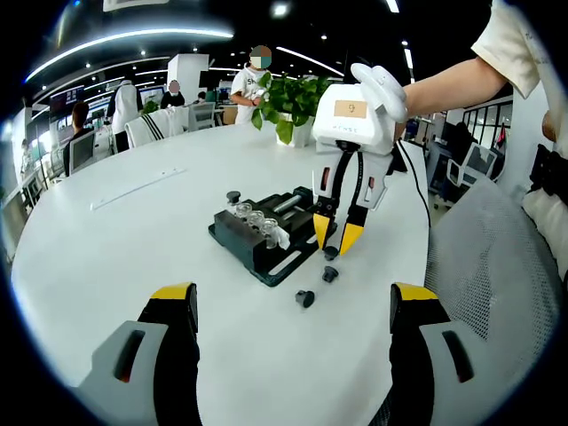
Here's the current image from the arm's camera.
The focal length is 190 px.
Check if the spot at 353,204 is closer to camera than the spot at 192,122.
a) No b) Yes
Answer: b
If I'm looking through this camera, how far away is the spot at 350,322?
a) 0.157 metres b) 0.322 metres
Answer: a
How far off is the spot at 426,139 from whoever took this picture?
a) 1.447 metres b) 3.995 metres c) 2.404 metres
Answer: b
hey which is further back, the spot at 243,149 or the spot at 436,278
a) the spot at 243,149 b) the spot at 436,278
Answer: a
